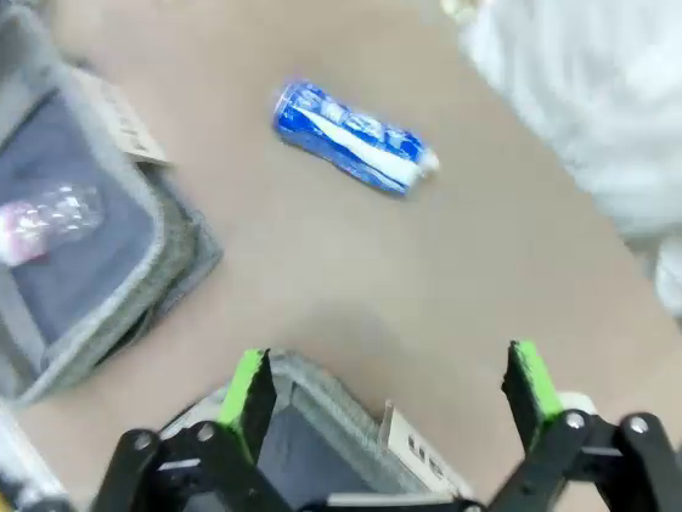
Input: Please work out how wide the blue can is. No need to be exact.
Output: about 54 mm
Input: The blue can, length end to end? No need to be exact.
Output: about 136 mm
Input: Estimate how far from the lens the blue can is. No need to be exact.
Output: about 351 mm
